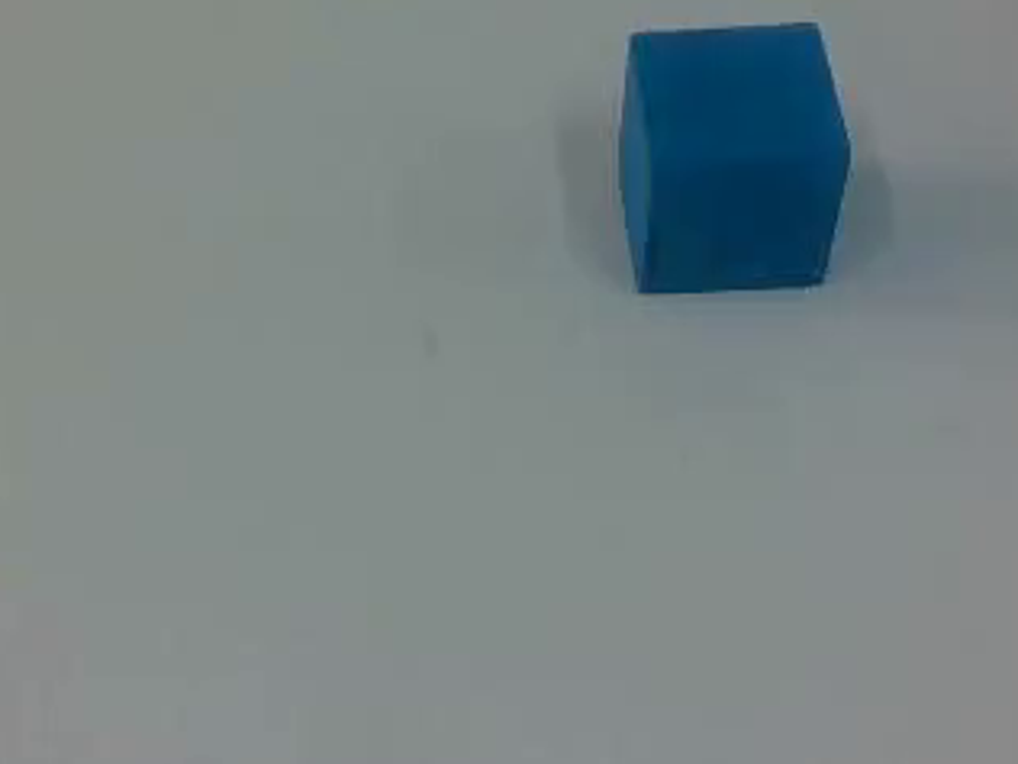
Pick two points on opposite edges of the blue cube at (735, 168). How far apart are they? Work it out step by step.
Physical size ≈ 6.6 cm
Endpoints: (727, 31), (743, 289)
Size in pixels = √((743 - 727)² + (289 - 31)²) = 258 px
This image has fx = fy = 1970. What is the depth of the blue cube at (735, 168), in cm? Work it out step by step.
Depth = focal length × physical size / size in pixels = 1970 × 6.6 / 258 = 50.4 cm
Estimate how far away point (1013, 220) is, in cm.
53.5
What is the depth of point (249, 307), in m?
0.523
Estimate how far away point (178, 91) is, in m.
0.581
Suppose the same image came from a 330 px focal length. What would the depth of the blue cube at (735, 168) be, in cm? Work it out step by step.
Depth = focal length × physical size / size in pixels = 330 × 6.6 / 258 = 8.4 cm
